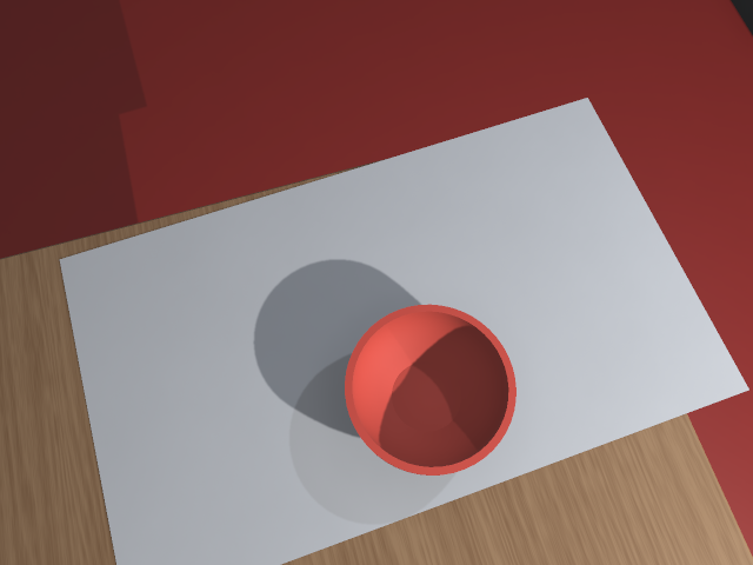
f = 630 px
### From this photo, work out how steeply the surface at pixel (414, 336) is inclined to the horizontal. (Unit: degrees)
47

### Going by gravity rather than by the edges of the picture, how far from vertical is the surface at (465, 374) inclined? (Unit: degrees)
56

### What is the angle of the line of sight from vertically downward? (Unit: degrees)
20

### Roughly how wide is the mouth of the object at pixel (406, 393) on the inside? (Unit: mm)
101

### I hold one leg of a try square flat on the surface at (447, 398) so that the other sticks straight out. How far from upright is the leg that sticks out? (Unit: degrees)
0

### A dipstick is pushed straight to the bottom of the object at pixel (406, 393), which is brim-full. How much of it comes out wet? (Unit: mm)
37

